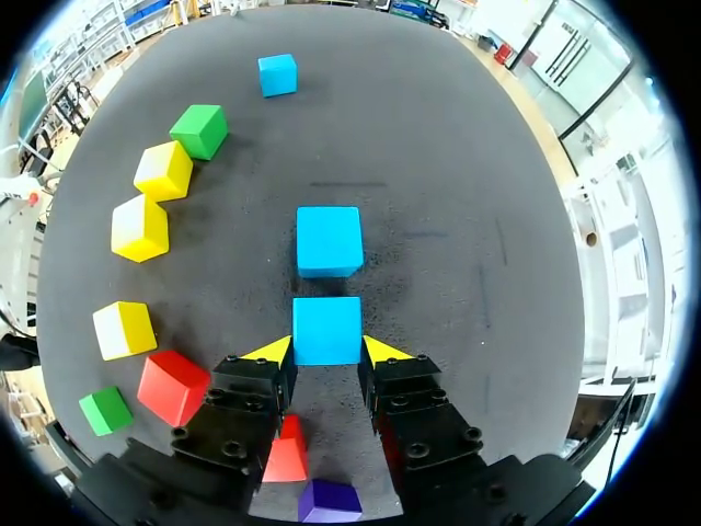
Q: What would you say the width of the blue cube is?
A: 3.0 cm.
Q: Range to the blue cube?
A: 9.5 cm.
